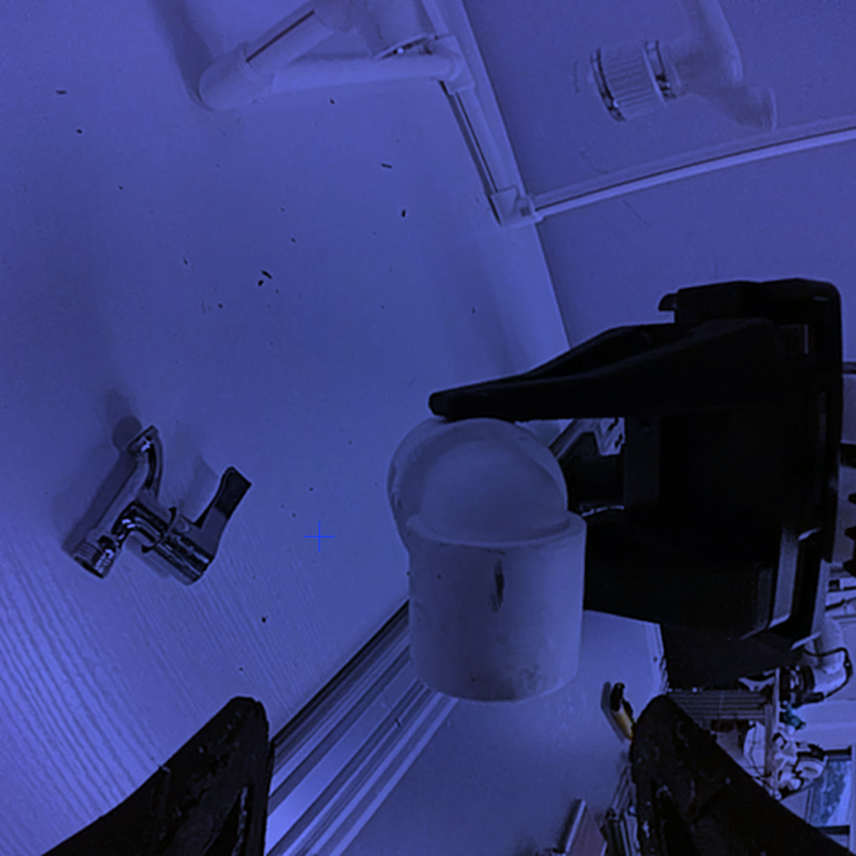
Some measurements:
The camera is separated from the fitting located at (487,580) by 4 inches.
